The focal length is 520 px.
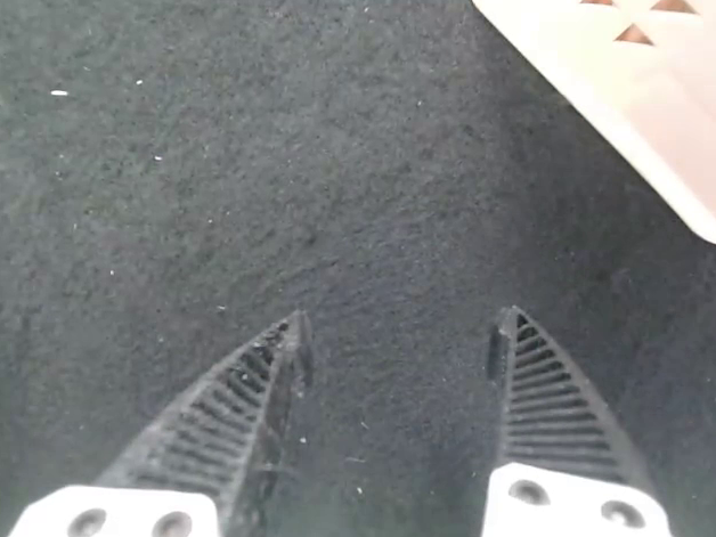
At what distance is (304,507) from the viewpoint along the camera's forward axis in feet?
0.501

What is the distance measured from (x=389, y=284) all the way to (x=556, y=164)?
2.86 inches

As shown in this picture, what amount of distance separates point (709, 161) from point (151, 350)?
0.589ft

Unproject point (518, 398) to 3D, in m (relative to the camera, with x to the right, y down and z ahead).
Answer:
(0.033, 0.026, 0.106)

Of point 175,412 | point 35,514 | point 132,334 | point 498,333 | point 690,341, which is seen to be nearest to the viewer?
point 35,514

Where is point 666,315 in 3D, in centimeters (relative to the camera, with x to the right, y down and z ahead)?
(10.5, 1.6, 17.8)

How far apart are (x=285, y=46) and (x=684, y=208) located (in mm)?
148

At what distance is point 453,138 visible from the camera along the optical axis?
0.174m

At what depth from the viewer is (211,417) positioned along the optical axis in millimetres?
96

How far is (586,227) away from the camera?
0.583 feet

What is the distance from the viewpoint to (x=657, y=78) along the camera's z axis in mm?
153

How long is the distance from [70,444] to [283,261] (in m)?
0.078

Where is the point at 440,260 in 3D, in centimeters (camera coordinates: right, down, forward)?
(2.7, -0.3, 16.8)

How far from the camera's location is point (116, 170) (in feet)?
0.511

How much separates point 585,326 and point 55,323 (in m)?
0.164

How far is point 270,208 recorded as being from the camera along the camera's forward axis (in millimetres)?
162

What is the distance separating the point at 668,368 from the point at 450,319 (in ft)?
0.252

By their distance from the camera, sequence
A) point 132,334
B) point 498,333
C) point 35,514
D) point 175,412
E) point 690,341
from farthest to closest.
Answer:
point 690,341
point 132,334
point 498,333
point 175,412
point 35,514

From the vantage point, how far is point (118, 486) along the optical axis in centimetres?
8.2

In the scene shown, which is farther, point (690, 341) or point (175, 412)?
point (690, 341)

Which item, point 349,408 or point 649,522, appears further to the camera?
point 349,408

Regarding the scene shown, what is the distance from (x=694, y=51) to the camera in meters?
0.138
